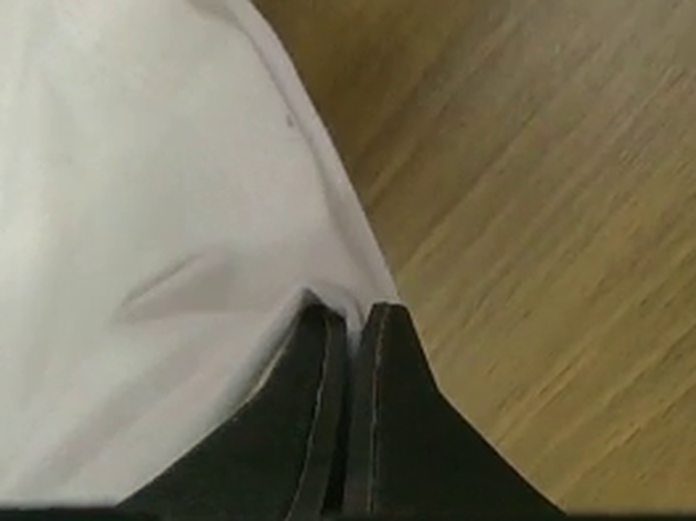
Q1. Checking: how far is pixel [93, 191] from my camera right now?
A1. roughly 18.9 centimeters

Q2. Work out how far pixel [310, 358] is from the camera's viewpoint.
A2. roughly 12.4 centimeters

Q3. Depth reading at pixel [562, 220]?
A3. roughly 19.8 centimeters

